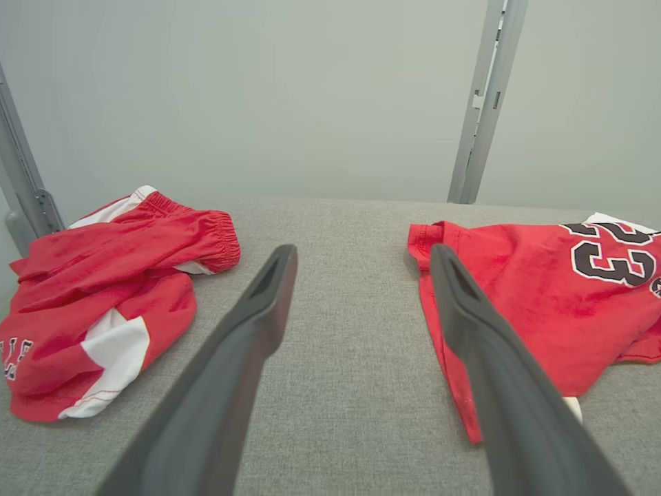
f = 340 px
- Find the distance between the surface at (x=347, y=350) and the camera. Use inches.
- Roughly 10.0 inches.
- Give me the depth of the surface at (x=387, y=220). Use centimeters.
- The camera is 42.8 centimeters from the surface at (x=387, y=220).
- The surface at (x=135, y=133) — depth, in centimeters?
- That's 74.1 centimeters.
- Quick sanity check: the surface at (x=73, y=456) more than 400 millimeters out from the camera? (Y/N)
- N
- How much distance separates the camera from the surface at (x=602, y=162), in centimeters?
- Estimated at 74.5 centimeters.
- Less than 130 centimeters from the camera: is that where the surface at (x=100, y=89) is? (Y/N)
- Y
